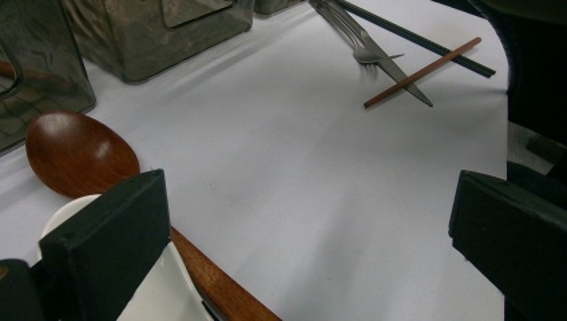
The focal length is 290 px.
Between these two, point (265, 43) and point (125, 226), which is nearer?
point (125, 226)

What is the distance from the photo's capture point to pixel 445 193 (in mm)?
197

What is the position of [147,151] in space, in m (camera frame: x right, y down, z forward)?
(-0.082, -0.005, 0.174)

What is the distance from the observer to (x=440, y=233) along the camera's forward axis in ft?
0.573

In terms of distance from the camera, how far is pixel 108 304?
0.064m

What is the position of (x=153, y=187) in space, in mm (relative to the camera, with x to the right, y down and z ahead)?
(-35, 7, 78)

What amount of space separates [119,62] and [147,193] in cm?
16.3

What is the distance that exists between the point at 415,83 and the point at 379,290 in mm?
217

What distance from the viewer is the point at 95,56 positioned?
20.9 centimetres

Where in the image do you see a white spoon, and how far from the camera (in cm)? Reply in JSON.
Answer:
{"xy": [161, 294], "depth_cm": 11.8}

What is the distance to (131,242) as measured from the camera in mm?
71

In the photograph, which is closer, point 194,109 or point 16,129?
point 16,129

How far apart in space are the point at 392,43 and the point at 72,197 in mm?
340

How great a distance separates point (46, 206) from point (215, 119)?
10.6 cm

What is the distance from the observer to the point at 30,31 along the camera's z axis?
13.8 centimetres

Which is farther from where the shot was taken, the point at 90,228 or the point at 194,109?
the point at 194,109

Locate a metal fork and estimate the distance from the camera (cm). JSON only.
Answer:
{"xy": [365, 55], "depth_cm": 30.1}

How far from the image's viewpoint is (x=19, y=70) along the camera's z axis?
0.142 meters

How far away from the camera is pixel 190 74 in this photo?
0.231 m
